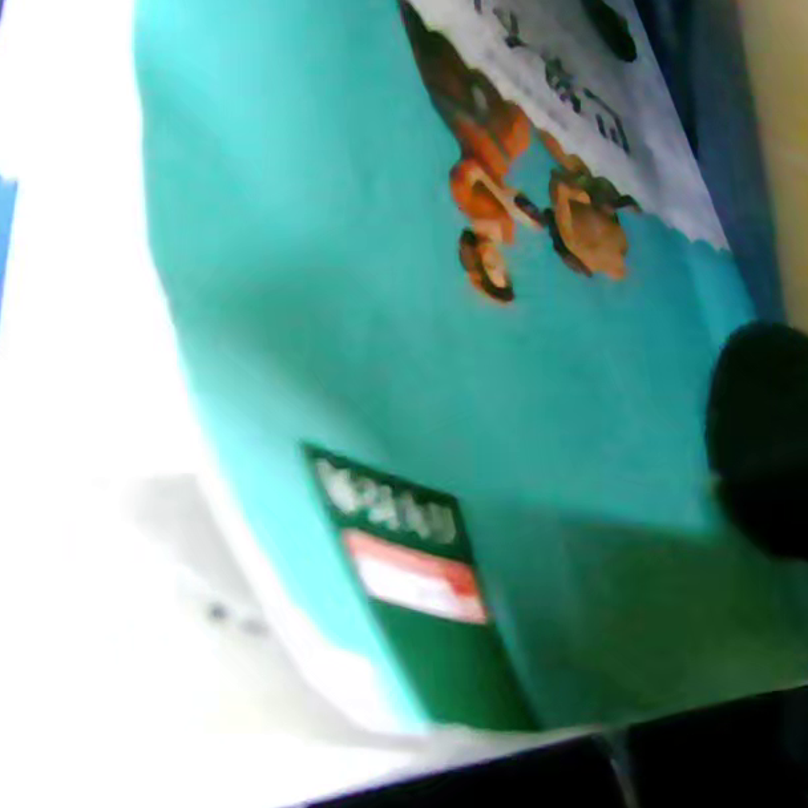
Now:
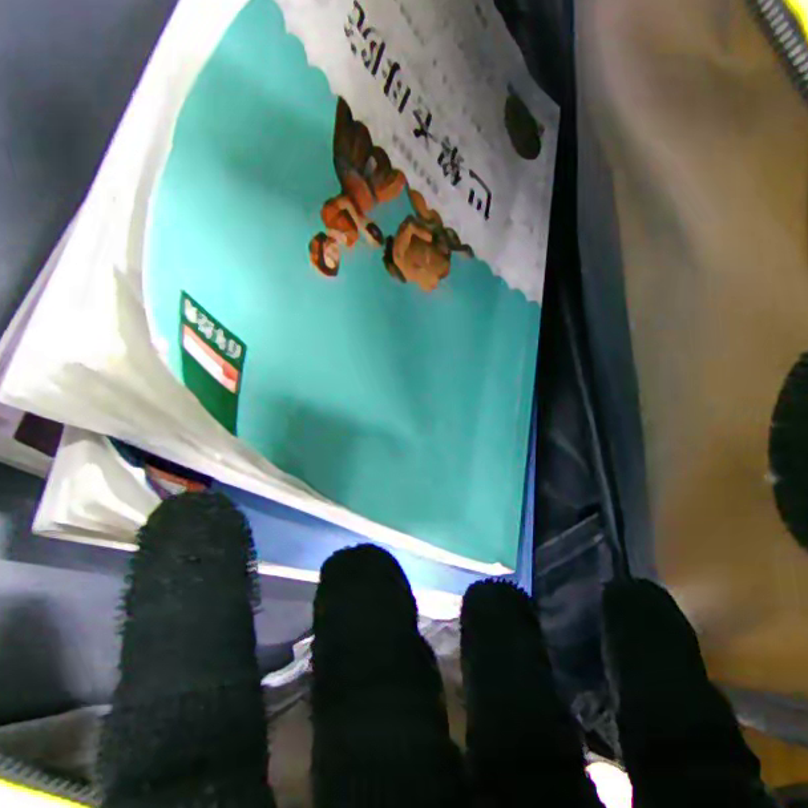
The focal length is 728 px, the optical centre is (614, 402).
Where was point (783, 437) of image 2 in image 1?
on the gripper
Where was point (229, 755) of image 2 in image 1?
on the gripper
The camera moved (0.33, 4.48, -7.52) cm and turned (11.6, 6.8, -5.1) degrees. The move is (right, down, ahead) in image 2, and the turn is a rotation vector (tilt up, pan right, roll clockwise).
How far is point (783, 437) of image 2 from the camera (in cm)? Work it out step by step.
Same point in image 1: it moves with the camera, so can't triangulate
Estimated depth ≈ 8.6 cm
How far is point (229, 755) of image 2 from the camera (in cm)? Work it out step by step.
Same point in image 1: it moves with the camera, so can't triangulate
Estimated depth ≈ 7.8 cm
